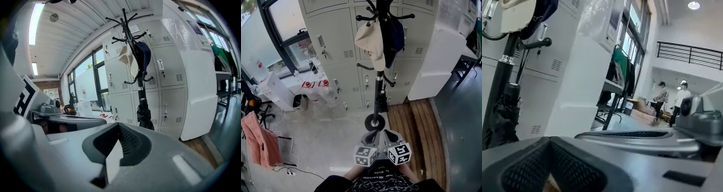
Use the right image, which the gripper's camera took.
### Next: depth of the point at <575, 110> minus depth of the umbrella located at <503, 113>. I need it in mm. Roughly is fine.
710

### I'm wondering how far the umbrella located at <503, 113> is from the point at <575, 110>. I need it in mm. Roughly is fine.
713

### Give me the range from the camera to the point at <583, 90>. I need it in mm. Roughly is fine.
988

### the depth at the point at <561, 75> (mm)? Roughly is fine.
785

### Is the distance from the camera to the point at <647, 108> smaller than the distance from the camera to the point at <552, 132>? Yes or no?
No.

### Which is farther from the spot the photo was taken from, the point at <635, 113> or the point at <544, 11>?
point at <635, 113>

